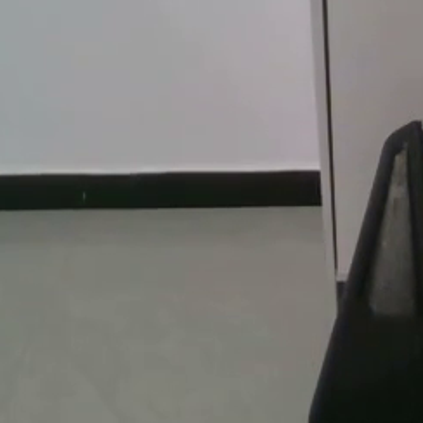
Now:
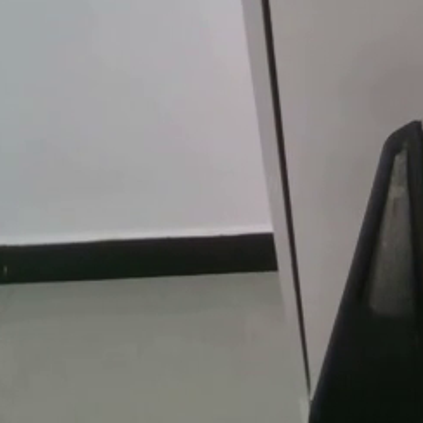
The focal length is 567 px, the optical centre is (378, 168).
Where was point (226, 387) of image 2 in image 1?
[268, 289]
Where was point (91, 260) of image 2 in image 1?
[156, 189]
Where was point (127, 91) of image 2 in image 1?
[198, 43]
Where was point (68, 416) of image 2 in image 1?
[141, 306]
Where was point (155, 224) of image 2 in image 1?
[210, 159]
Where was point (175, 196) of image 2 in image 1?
[229, 135]
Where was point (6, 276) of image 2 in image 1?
[86, 201]
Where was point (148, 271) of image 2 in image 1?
[202, 200]
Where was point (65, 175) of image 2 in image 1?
[142, 114]
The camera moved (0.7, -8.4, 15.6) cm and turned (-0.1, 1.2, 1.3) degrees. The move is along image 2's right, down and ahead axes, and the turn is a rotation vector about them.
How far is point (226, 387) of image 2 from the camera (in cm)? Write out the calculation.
Match in image 1: (268, 289)
Lens distortion: small
Without the rotation = (268, 289) rotated by (0.1, -1.2, -1.3) degrees = (258, 291)
Disparity in y = 291 - 387 = -96 px
Pixels from centre = 291 - 168 = 123 px
Depth = (focal length * move down - pixels from centre * move ahead) / disparity = (567 * (-8.4) - 123 * 15.6) / (-96) = (-4762.8 - 1918.8) / (-96) = -6681.6 / (-96) = 69.6 cm
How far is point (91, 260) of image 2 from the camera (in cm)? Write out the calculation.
Match in image 1: (156, 189)
Lens distortion: small
Without the rotation = (156, 189) rotated by (0.1, -1.2, -1.3) degrees = (143, 193)
Disparity in y = 193 - 260 = -67 px
Pixels from centre = 193 - 168 = 25 px
Depth = (focal length * move down - pixels from centre * move ahead) / disparity = (567 * (-8.4) - 25 * 15.6) / (-67) = (-4762.8 - 390) / (-67) = -5152.8 / (-67) = 76.9 cm
